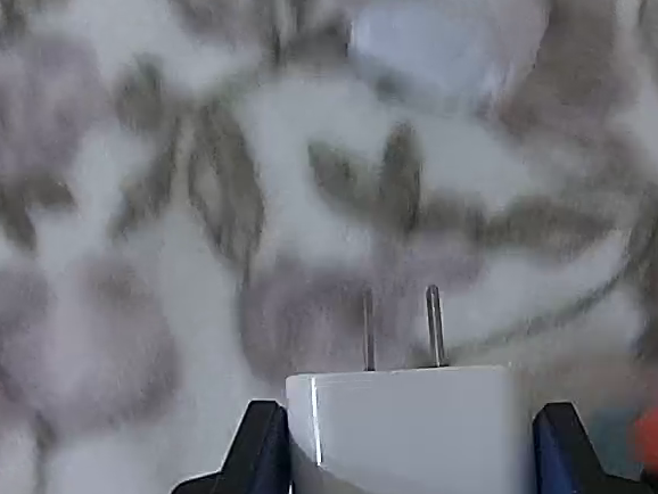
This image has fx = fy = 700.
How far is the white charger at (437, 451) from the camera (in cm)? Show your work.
True size ~ 3.9 cm
Opposite edges: (293, 462), (531, 445)
Size in pixels = sqrt((531 - 293)**2 + (462 - 445)**2) = 239 px
Distance = focal length * true size / size in pixels = 700 * 3.9 / 239 = 11.4 cm
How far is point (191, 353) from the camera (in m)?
0.161
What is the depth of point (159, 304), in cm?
16.3
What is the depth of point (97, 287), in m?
0.163
